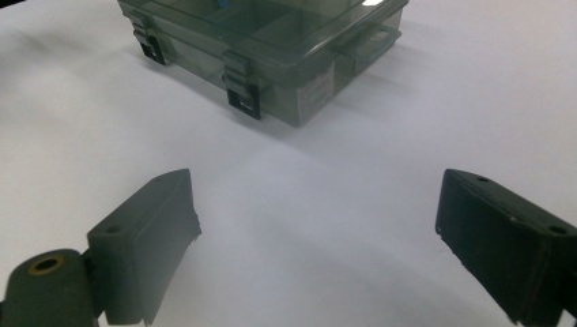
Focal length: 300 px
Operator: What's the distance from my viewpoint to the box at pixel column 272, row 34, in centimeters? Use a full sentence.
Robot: Along the camera's viewing axis, the box at pixel column 272, row 34 is 17.4 centimeters out.
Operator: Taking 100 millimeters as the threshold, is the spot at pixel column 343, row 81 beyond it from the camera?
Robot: Yes
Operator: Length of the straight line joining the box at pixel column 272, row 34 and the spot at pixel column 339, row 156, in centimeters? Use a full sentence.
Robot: Measured in 3D, the distance from the box at pixel column 272, row 34 to the spot at pixel column 339, row 156 is 8.1 centimeters.
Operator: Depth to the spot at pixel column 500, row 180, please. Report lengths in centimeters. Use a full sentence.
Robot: From the lens, the spot at pixel column 500, row 180 is about 14.8 centimeters away.
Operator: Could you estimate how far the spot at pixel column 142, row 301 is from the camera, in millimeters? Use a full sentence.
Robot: The spot at pixel column 142, row 301 is at a depth of 65 millimeters.
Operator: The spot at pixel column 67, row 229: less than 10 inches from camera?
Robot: Yes
